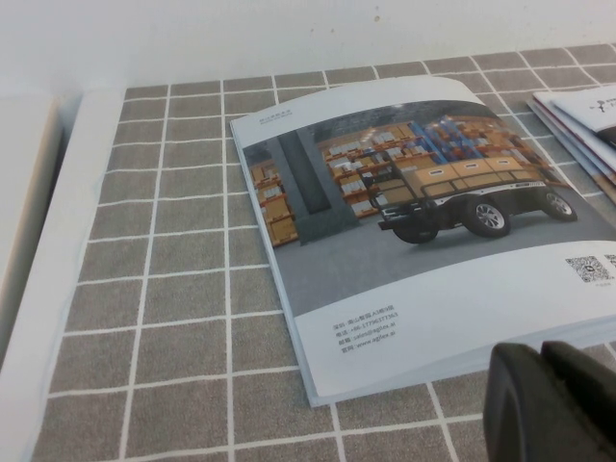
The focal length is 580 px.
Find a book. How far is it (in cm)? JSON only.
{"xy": [428, 241], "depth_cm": 34.0}
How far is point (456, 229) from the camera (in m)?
0.345
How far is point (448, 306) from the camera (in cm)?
30.3
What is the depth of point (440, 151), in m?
0.413
